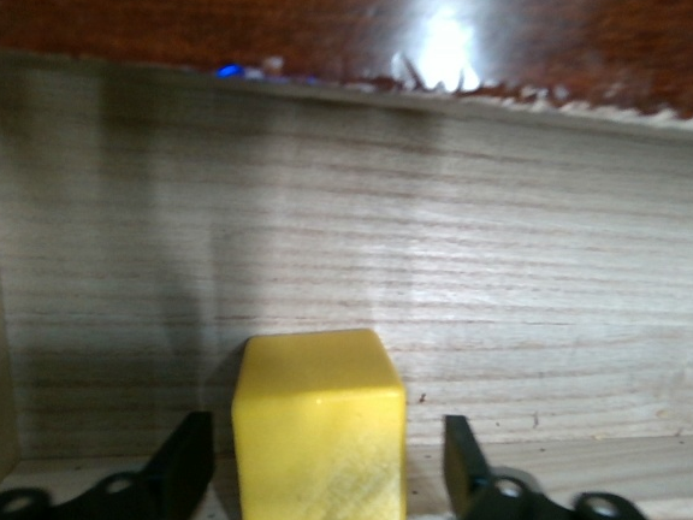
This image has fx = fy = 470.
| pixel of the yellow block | column 323, row 437 |
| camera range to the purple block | not in the image |
